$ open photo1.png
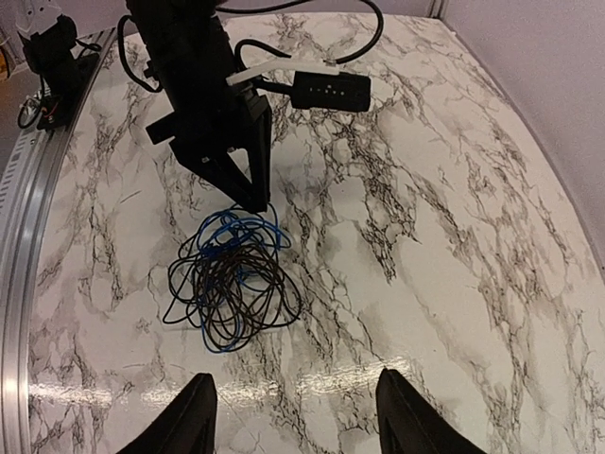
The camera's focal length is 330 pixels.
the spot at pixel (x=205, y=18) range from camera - 0.179 m.
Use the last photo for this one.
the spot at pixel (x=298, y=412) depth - 0.241 m.
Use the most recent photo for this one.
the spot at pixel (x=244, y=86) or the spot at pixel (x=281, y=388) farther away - The spot at pixel (x=281, y=388).
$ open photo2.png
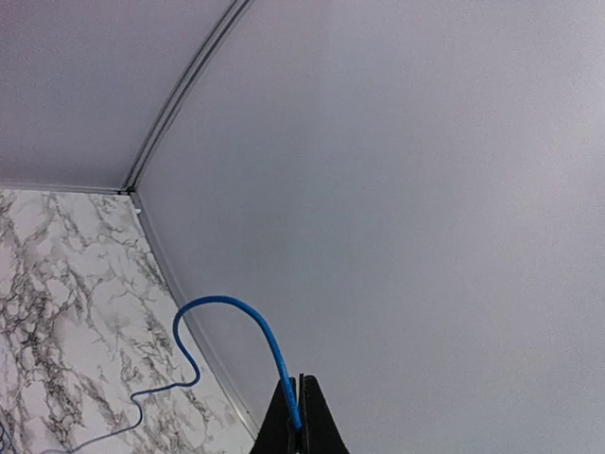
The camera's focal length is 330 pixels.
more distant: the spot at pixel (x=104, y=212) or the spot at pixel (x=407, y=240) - The spot at pixel (x=104, y=212).
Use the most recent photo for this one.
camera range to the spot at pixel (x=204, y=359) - 0.596 m.
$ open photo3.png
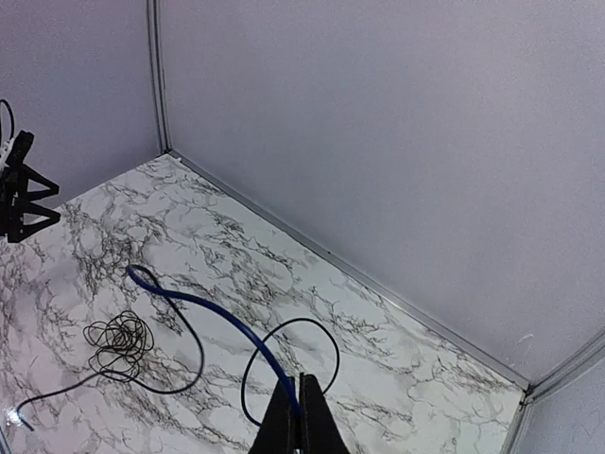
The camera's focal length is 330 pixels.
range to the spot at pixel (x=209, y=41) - 0.634 m.
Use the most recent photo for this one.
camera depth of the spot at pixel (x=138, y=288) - 0.570 m.
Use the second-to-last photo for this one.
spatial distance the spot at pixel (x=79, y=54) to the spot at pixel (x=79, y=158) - 0.274 m.
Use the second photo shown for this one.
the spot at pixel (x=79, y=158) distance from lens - 0.664 m.
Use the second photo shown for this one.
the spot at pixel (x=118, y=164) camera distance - 0.757 m.
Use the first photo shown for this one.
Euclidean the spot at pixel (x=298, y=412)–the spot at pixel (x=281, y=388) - 0.026 m.
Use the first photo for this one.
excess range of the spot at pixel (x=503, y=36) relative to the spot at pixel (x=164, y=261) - 0.142 m.
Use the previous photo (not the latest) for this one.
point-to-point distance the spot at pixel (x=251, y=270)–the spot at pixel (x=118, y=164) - 0.492 m.
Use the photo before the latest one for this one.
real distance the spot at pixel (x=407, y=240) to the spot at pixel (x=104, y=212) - 0.654 m.
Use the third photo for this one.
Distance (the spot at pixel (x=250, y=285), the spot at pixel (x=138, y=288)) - 0.221 m.
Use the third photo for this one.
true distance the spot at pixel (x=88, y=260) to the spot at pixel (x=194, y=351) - 0.328 m.
